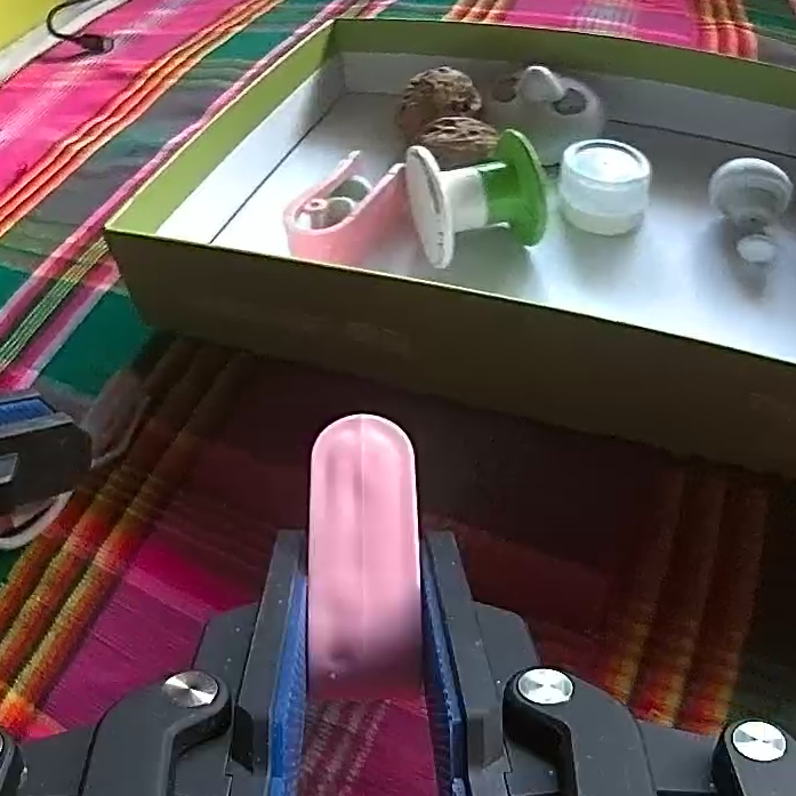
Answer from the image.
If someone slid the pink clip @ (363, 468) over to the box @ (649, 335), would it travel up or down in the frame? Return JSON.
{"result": "up"}
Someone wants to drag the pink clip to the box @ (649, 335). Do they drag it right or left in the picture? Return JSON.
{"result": "right"}
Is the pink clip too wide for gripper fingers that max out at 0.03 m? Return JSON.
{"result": false}
